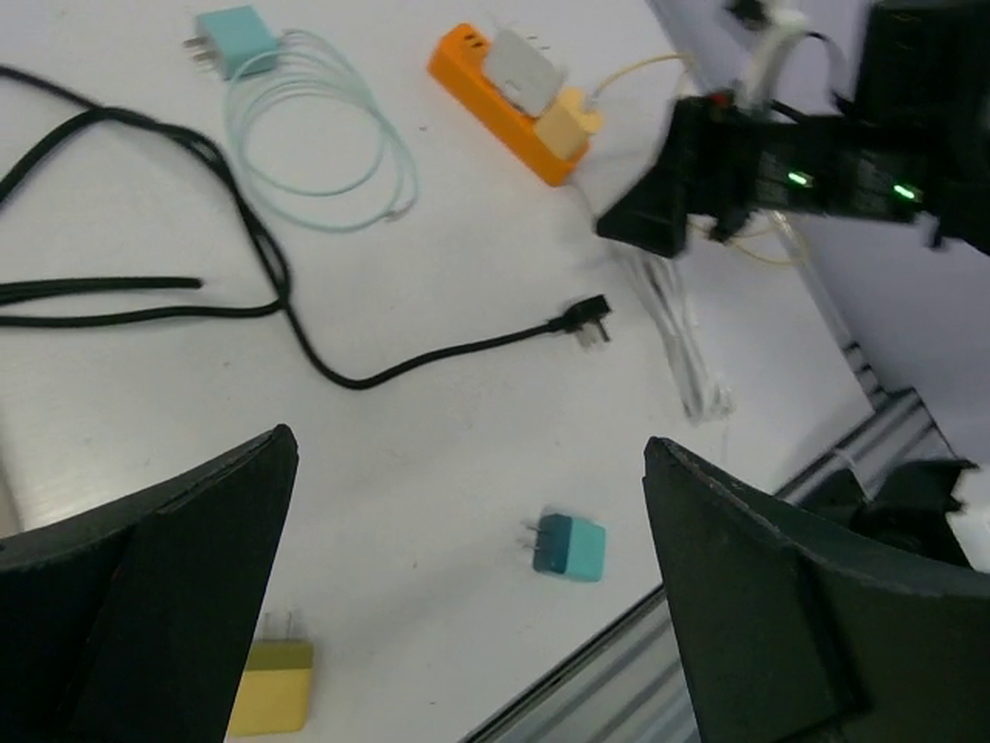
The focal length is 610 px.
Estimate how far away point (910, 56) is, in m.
0.304
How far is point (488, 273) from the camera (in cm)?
49.8
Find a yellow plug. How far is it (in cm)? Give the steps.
Pixel: (565, 124)
Edges: (545, 145), (583, 106)
Apparent size = √((583 − 545)² + (145 − 106)²) = 54 px
True size ≈ 4.5 cm
Distance = focal length × true size ÷ apparent size = 610 × 4.5 ÷ 54 = 50.8 cm
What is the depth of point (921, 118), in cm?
31.5
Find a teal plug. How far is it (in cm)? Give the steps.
Pixel: (568, 540)
Edges: (535, 543), (604, 552)
Apparent size = √((604 − 535)² + (552 − 543)²) = 70 px
True size ≈ 5.0 cm
Distance = focal length × true size ÷ apparent size = 610 × 5.0 ÷ 70 = 43.6 cm
